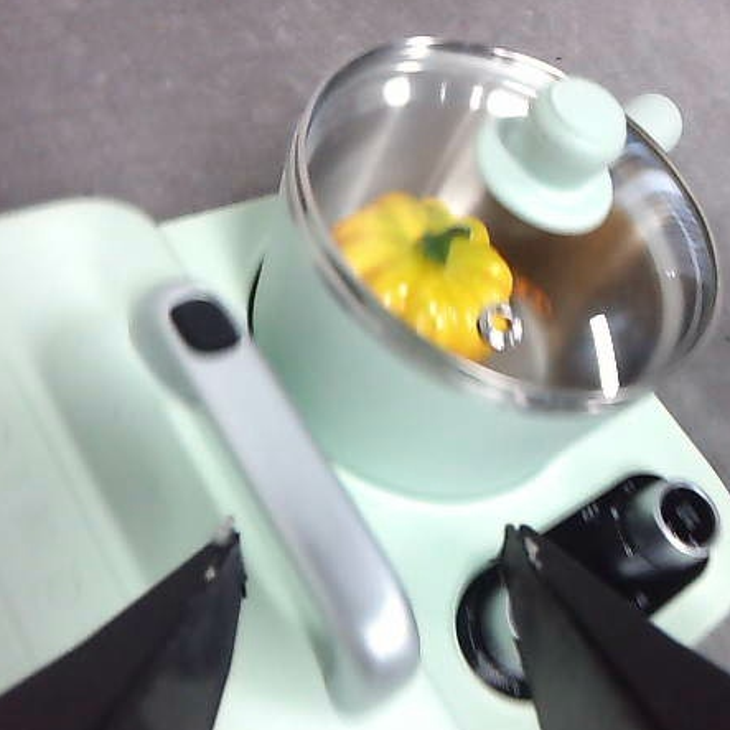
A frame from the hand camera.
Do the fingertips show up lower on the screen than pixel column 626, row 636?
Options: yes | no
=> no
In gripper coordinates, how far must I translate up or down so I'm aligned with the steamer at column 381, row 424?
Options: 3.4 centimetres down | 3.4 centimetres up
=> 3.4 centimetres down
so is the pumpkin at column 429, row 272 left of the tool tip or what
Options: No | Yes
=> No
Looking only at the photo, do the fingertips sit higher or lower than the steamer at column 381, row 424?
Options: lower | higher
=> lower
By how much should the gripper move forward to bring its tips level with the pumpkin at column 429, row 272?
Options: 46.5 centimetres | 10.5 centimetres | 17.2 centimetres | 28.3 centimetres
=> 17.2 centimetres
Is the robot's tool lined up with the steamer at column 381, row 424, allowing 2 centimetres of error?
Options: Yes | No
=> No
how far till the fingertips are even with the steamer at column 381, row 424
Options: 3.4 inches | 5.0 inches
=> 5.0 inches
